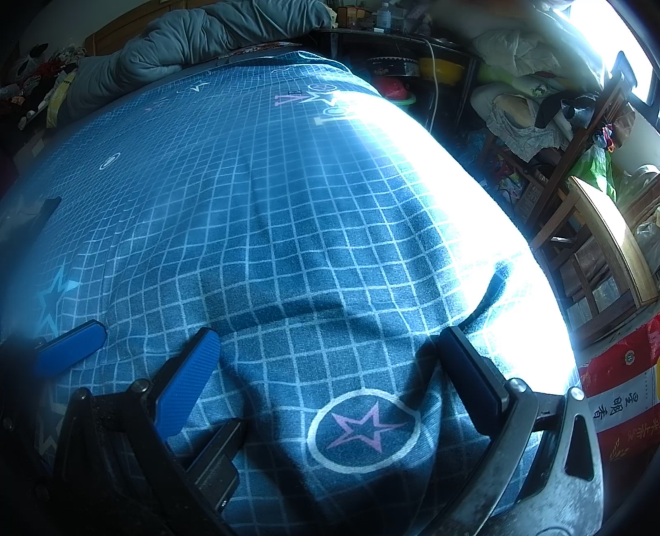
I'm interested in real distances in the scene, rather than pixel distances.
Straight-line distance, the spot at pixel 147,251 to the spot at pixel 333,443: one hundred thirty-two millimetres.
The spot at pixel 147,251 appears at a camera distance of one hundred seventeen millimetres.
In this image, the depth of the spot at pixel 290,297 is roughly ninety-nine millimetres.
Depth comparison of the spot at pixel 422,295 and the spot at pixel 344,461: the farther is the spot at pixel 422,295.
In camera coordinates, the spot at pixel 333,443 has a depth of sixty-eight millimetres.
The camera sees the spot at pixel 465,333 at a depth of eighty-nine millimetres.
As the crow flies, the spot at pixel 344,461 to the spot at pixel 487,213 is one hundred forty-four millimetres.
